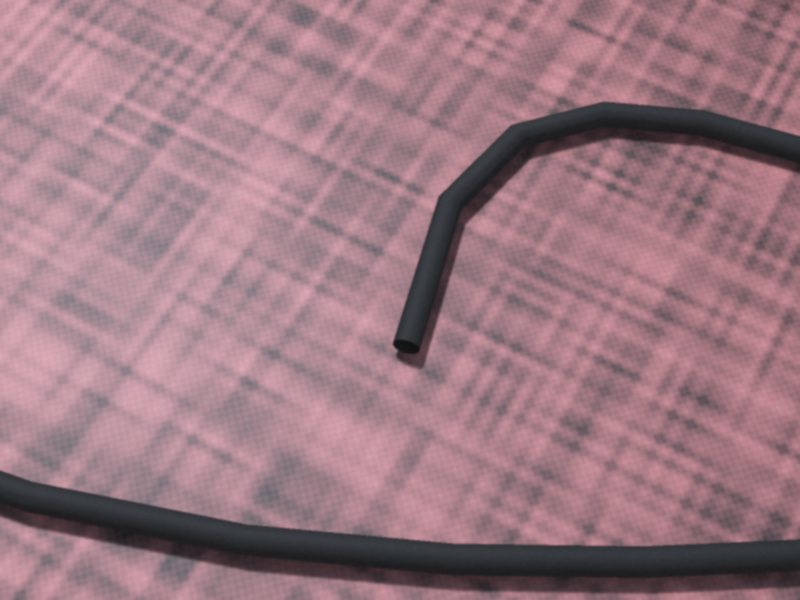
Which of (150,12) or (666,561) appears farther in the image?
(150,12)

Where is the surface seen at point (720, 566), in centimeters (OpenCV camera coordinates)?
(6.4, 5.3, 27.5)

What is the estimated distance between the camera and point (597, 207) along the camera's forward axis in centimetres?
32.4

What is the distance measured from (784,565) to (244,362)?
0.121m

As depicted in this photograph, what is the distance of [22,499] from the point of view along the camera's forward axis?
0.279 meters

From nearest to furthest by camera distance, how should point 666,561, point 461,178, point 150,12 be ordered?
point 666,561 → point 461,178 → point 150,12

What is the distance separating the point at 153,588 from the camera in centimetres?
27.6

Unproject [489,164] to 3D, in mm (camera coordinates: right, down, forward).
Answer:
(21, -32, 322)

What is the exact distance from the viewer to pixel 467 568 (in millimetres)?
274

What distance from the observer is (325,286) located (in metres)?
0.312

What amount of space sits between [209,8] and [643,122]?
0.115 metres

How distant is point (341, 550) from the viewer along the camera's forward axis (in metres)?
0.275

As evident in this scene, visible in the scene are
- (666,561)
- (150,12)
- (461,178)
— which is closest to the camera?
(666,561)

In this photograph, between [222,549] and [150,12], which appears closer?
[222,549]

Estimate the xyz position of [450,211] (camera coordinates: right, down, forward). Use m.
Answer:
(0.012, -0.020, 0.315)

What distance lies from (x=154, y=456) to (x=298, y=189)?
0.074 metres

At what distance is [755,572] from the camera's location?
277 millimetres

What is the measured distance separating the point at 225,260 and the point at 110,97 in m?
0.056

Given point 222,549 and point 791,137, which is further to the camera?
point 791,137

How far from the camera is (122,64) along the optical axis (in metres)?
0.343

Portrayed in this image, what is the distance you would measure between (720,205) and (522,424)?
7.5 cm

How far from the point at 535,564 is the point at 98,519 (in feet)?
0.291

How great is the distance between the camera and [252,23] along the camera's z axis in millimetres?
351
